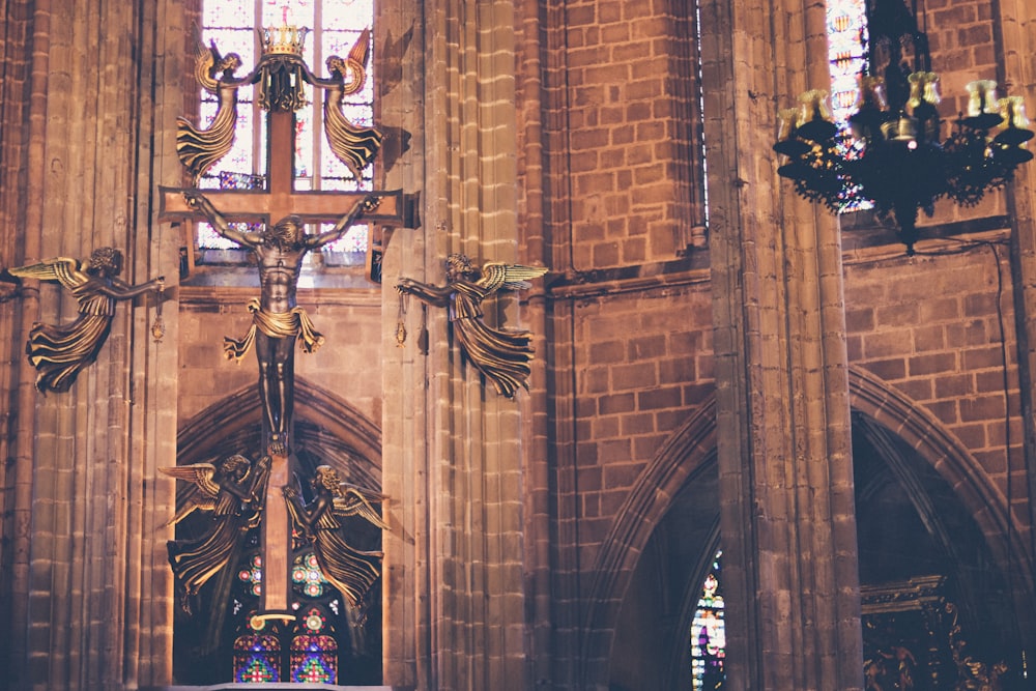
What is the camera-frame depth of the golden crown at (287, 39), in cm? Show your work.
Opposite edges: (260, 31), (307, 33)
Physical span across the view ≈ 33.6 cm
Span in pixels = √((307 - 260)² + (33 - 31)²) = 47 px
Focal length ≈ 2690 px
Distance = focal length × physical span / span in pixels = 2690 × 33.6 / 47 = 1923.1 cm
